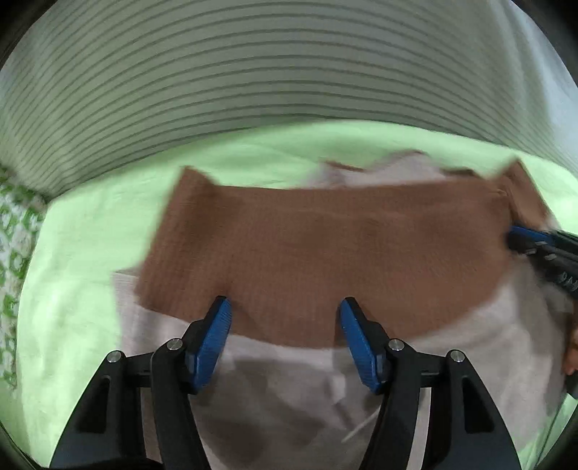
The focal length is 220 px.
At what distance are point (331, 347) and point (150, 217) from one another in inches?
6.48

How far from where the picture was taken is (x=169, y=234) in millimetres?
129

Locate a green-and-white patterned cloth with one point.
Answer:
[14,235]

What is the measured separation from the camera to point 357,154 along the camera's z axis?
0.16 meters

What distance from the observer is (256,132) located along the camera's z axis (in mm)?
172

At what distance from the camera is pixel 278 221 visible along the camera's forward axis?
0.458ft

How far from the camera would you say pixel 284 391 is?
98 millimetres

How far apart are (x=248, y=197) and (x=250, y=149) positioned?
0.05 m

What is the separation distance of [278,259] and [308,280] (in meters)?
0.02

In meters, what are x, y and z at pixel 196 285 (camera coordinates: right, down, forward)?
(-0.054, 0.026, 0.124)

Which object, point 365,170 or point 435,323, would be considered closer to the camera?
point 435,323

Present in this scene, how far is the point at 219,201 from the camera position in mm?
147

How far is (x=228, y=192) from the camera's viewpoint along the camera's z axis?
0.15 meters

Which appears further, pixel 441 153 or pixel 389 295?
pixel 441 153

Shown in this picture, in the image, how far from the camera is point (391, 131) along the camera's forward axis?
166 mm

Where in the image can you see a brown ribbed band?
(325, 253)

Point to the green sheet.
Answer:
(90, 253)

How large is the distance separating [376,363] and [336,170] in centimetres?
13.3

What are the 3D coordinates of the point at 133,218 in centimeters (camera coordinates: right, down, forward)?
(-13.3, -1.9, 16.0)
